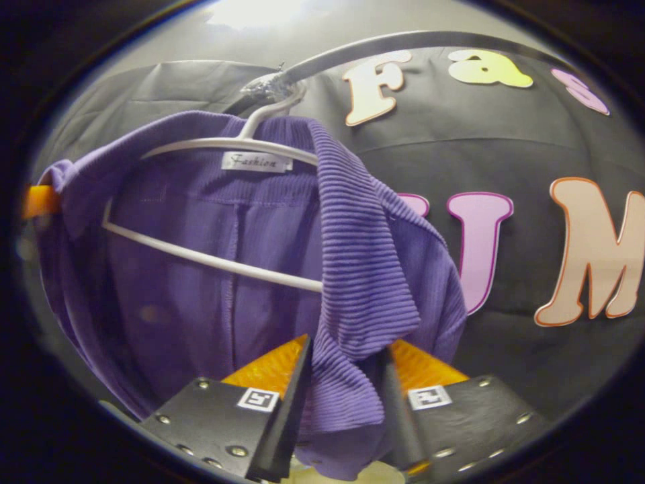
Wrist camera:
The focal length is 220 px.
What's the distance to the jacket at (201, 222) from the camera position? Measure in m. Use a full sentence.
Answer:
The depth of the jacket at (201, 222) is 0.148 meters.
does the spot at pixel (335, 109) sit further than 0.9 meters away from the lens
Yes or no?
Answer:
No
The spot at pixel (187, 172) is how far from the camera? Measure in m. Use a full sentence.
Answer:
The distance from the camera to the spot at pixel (187, 172) is 0.142 meters.
